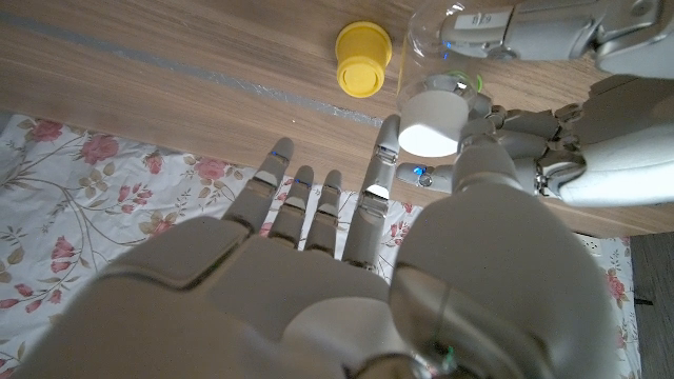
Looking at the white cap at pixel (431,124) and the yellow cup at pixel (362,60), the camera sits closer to the white cap.
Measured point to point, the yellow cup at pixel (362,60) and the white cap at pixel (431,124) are 10.7 centimetres apart.
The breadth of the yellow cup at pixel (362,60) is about 4.8 centimetres.
